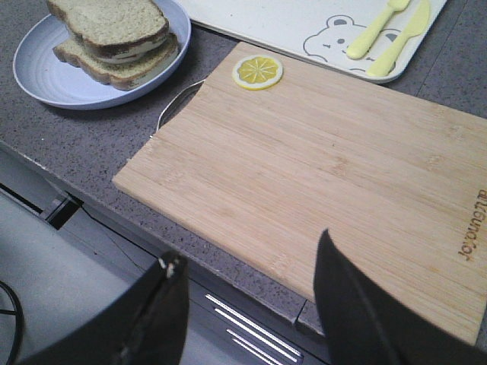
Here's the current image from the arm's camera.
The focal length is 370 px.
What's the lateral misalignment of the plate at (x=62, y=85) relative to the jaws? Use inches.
9.0 inches left

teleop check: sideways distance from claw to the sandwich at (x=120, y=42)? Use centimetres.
13.9 centimetres left

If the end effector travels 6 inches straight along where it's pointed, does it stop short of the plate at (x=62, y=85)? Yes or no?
yes

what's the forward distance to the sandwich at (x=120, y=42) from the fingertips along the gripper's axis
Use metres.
0.342 metres

